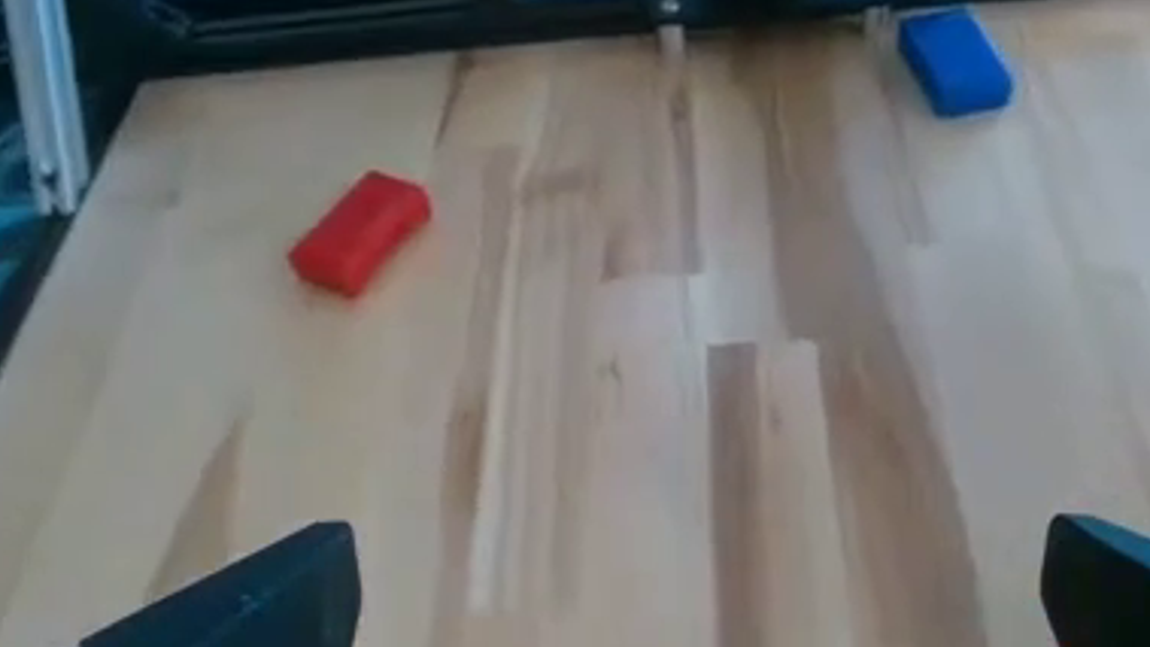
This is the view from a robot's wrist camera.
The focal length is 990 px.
Operator: If the image were rotated 180 degrees, which side of the blue block near (954, 62) would the red block near (362, 235) be on, right or left? Answer in JSON.
Robot: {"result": "right"}
Operator: Turn the image a quarter turn counterclockwise. Which of the blue block near (954, 62) or the red block near (362, 235) would then be further right? Answer in JSON.
Robot: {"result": "the red block"}
Operator: Looking at a see-through print of this image from behind, is the blue block near (954, 62) to the left or right of the red block near (362, 235)? Answer in JSON.
Robot: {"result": "left"}
